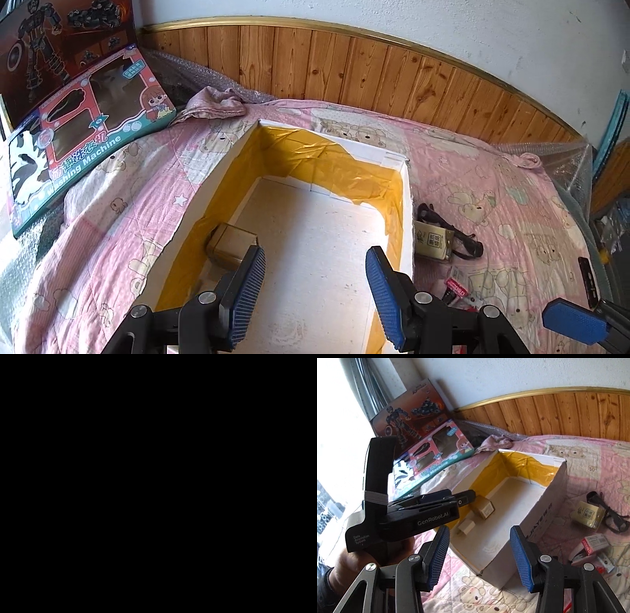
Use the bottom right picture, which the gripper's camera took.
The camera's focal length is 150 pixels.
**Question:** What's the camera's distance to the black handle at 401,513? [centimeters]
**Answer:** 13.3

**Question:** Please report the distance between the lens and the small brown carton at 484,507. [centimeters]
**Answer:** 41.4

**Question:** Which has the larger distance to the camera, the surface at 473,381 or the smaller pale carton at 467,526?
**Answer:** surface at 473,381

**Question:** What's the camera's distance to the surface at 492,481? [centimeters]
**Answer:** 48.6

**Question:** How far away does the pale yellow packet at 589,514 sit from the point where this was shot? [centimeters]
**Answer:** 26.4

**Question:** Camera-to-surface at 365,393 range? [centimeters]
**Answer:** 75.6

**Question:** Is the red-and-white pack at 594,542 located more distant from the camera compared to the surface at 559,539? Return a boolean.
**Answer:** false

